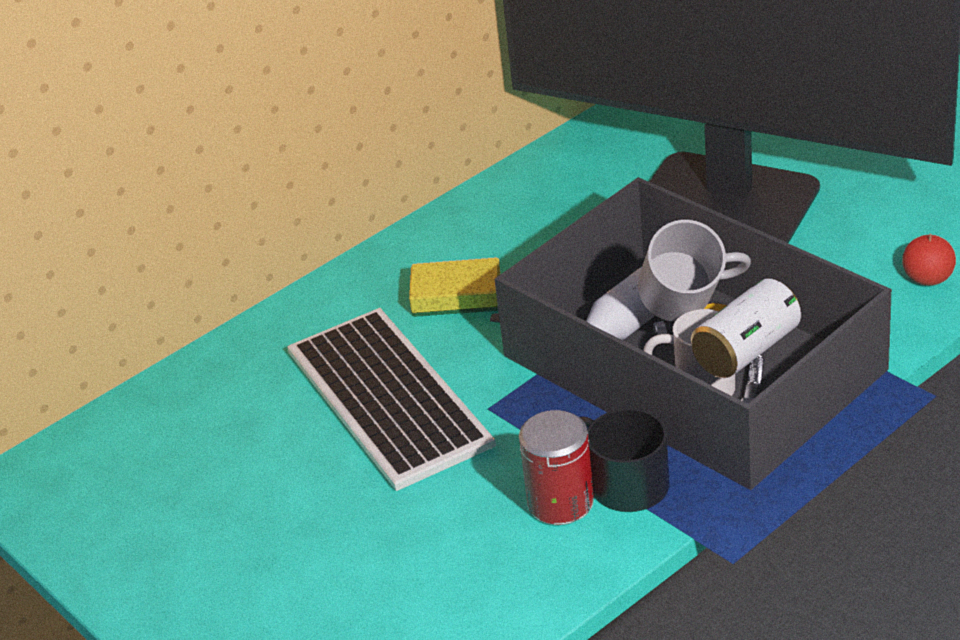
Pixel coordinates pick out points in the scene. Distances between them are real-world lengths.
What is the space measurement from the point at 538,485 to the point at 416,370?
305 mm

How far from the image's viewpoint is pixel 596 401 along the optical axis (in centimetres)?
227.4

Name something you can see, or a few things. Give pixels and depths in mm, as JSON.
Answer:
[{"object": "can", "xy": [556, 467], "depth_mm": 2075}, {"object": "keyboard", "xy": [390, 398], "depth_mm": 2305}]

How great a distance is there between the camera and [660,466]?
211.7cm

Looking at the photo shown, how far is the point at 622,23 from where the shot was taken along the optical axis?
2.464 metres

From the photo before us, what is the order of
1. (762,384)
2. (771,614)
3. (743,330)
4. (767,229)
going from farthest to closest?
(771,614), (767,229), (762,384), (743,330)

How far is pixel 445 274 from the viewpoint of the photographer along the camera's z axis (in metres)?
2.461

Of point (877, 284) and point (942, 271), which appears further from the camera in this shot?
point (942, 271)

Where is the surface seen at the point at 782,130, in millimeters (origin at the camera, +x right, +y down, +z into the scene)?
(383, -240, 2453)

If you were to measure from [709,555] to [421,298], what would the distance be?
3.298 ft

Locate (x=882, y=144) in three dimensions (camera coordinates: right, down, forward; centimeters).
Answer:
(49.8, -21.7, 239.7)

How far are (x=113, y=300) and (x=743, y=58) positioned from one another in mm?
831

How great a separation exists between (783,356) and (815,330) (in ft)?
0.176

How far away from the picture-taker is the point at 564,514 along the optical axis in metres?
2.119

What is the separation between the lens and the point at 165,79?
2255 millimetres

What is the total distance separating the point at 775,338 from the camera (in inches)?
85.55

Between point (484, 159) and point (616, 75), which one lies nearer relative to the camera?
point (616, 75)

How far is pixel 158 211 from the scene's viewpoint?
7.649 feet
